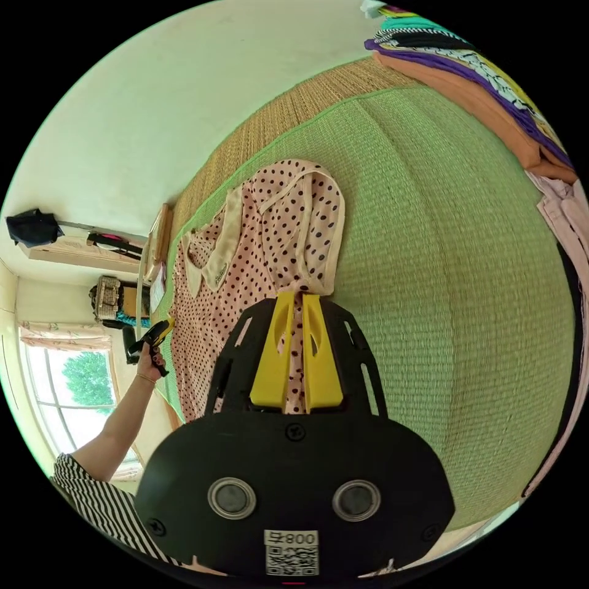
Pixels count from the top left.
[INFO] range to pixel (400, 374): 13 centimeters.
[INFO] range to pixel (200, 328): 35 centimeters.
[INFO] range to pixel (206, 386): 33 centimeters.
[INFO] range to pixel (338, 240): 18 centimeters.
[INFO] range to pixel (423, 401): 11 centimeters.
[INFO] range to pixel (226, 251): 31 centimeters.
